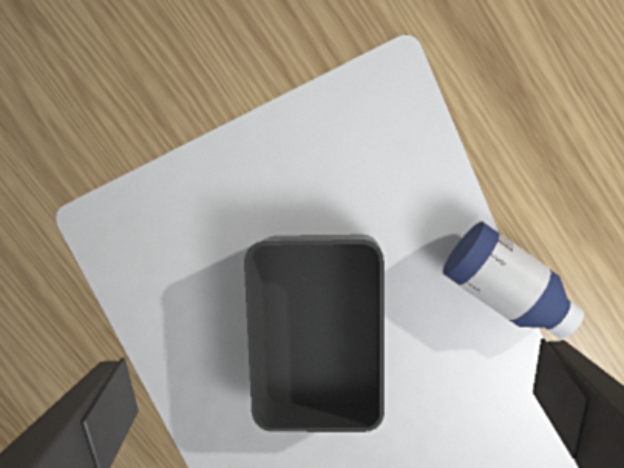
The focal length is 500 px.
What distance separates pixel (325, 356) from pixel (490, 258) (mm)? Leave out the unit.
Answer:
167
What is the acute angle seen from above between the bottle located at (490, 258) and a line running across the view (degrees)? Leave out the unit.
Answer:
34
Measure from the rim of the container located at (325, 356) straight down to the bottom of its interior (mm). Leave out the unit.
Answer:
50
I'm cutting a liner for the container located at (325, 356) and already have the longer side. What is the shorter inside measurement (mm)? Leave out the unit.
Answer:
101
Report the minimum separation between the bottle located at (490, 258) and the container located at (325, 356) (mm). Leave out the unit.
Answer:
49
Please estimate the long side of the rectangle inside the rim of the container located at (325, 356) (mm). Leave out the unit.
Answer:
149
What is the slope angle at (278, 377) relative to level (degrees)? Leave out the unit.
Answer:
0
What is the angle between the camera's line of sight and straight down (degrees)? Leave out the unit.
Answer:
7
